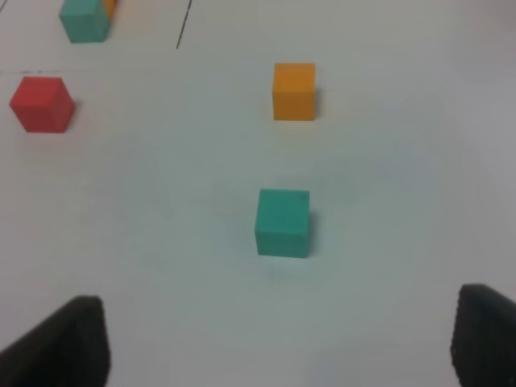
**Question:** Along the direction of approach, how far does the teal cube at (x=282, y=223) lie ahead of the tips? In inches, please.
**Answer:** To be level with the teal cube at (x=282, y=223), the gripper must still advance 9.2 in.

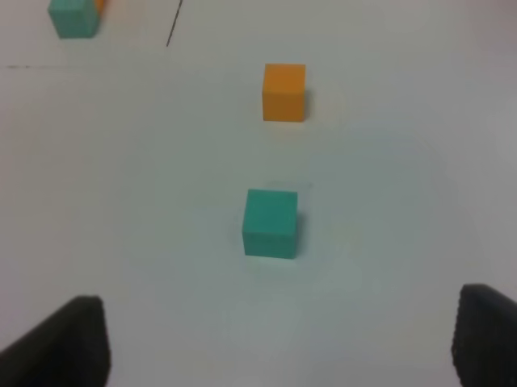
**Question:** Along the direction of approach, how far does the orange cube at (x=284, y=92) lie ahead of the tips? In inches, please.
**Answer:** To be level with the orange cube at (x=284, y=92), the gripper must still advance 14.1 in.

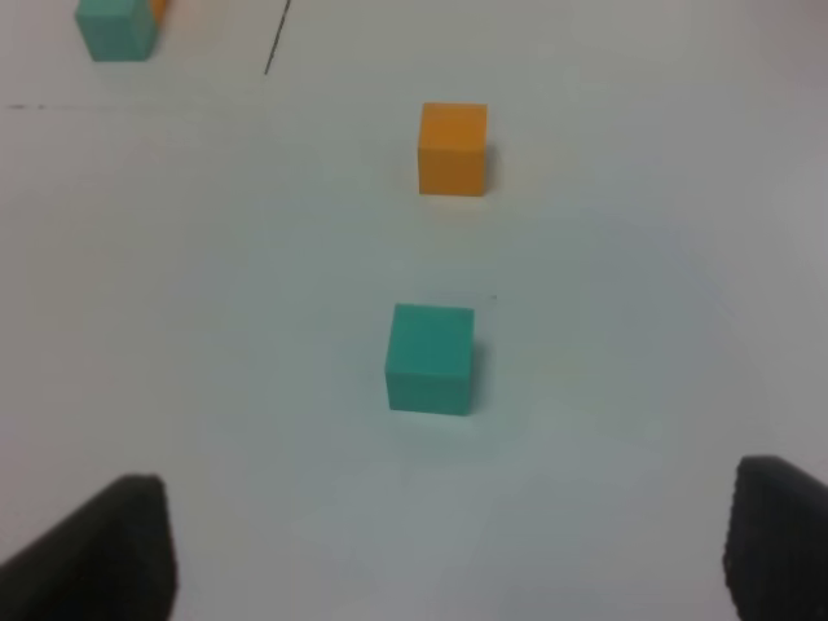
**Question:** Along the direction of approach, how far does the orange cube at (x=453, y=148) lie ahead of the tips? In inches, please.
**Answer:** To be level with the orange cube at (x=453, y=148), the gripper must still advance 14.1 in.

